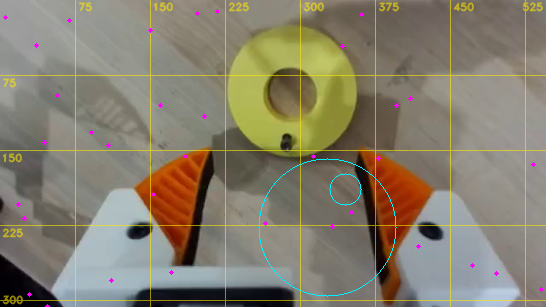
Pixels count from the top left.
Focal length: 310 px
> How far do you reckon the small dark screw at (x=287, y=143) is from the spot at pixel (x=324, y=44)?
6.9 centimeters
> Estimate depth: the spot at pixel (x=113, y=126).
26.4 centimeters
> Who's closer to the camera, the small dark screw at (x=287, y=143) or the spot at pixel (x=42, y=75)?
The small dark screw at (x=287, y=143)
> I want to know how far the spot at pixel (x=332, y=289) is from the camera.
27.9 centimeters
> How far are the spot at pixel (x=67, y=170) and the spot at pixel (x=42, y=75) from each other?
8.6 centimeters
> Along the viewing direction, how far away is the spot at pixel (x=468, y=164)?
22.6 centimeters
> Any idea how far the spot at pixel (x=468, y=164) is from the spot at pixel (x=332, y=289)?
15.5 centimeters
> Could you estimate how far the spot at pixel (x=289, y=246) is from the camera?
27.3 centimeters
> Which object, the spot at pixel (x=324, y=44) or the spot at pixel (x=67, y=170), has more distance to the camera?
The spot at pixel (x=67, y=170)
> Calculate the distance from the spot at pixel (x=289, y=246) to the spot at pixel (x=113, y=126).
18.3 centimeters
